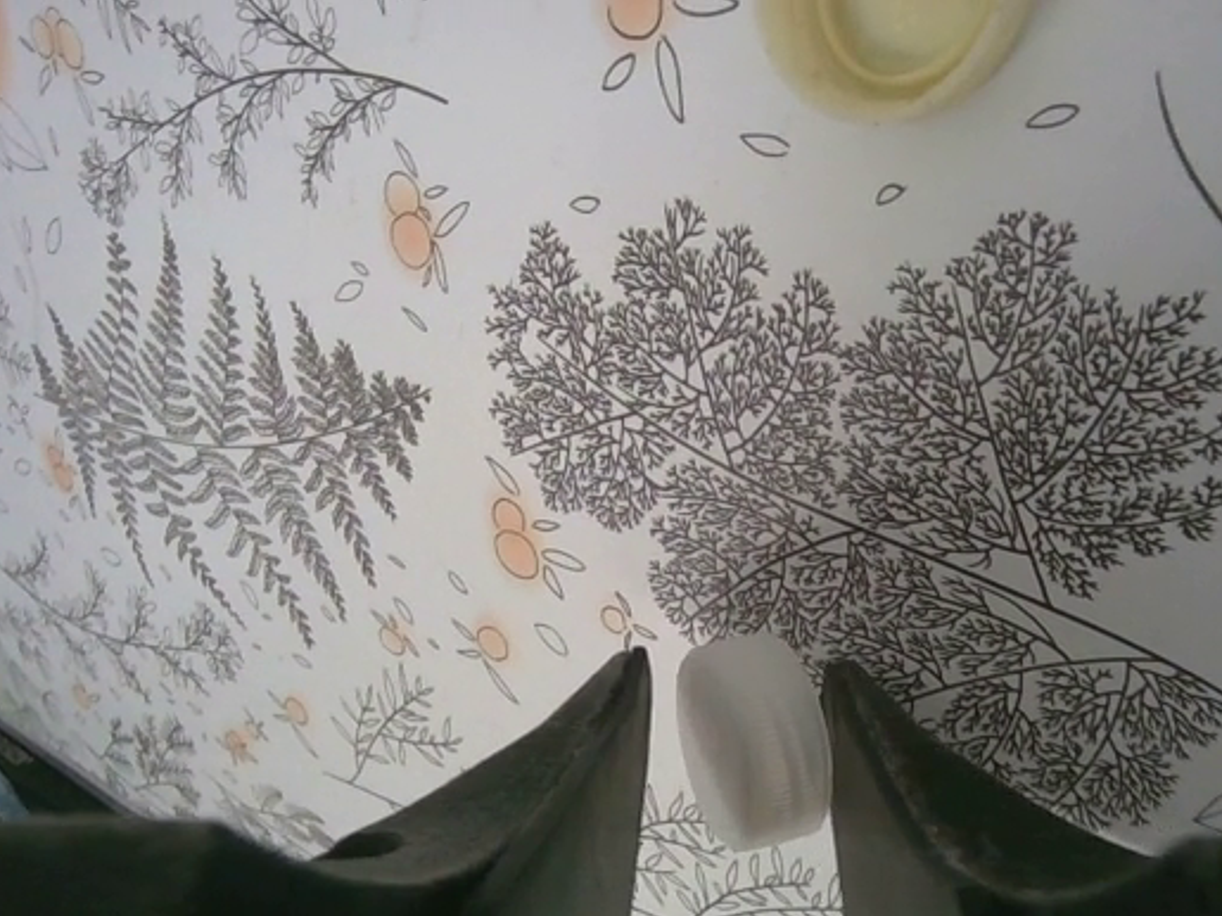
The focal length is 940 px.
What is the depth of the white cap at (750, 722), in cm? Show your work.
Actual span ~ 3.3 cm
Edges: (733, 636), (775, 845)
Span in the image = sqrt((775 - 733)**2 + (845 - 636)**2) = 213 px
Depth = focal length * actual span / span in the image = 940 * 3.3 / 213 = 14.6 cm
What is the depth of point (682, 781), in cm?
17.8
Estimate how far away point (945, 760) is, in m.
0.100
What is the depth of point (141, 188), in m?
0.204
